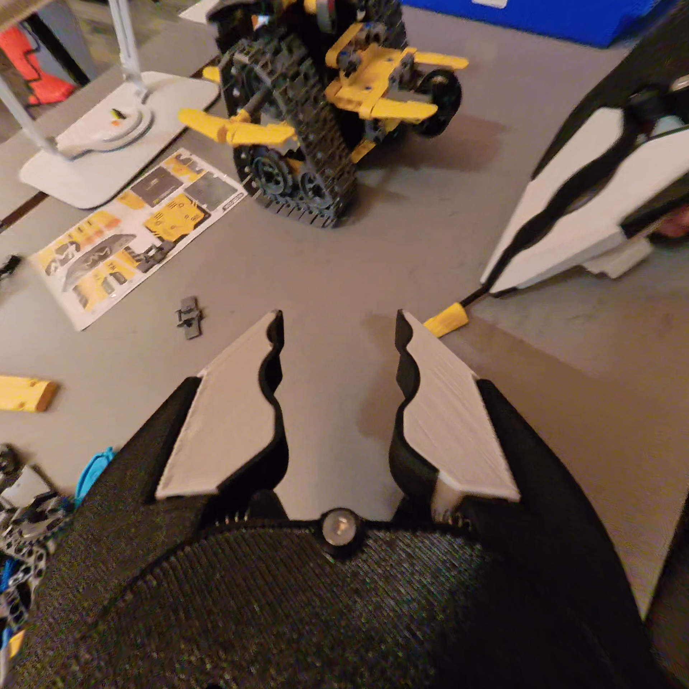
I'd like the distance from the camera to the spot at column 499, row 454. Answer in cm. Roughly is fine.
7
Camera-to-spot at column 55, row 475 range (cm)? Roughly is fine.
19
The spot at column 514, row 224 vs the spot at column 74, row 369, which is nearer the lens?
spot at column 514, row 224
